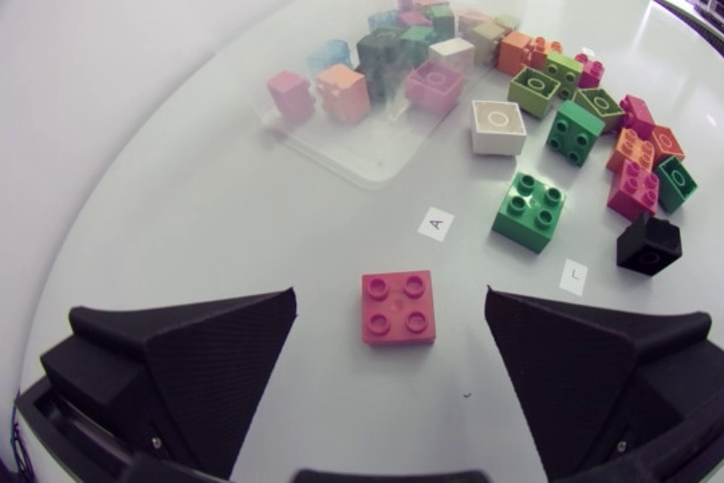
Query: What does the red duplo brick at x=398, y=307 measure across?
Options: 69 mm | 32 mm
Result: 32 mm
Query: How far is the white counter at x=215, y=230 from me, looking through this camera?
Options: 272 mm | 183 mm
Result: 183 mm
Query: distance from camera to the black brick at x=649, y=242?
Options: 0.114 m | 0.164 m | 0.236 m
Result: 0.114 m
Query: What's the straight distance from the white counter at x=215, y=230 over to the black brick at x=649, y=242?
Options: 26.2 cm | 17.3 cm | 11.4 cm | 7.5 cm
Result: 26.2 cm
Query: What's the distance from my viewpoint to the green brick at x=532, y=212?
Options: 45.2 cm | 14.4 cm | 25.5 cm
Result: 14.4 cm
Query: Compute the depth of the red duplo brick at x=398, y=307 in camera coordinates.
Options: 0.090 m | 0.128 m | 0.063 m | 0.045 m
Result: 0.128 m
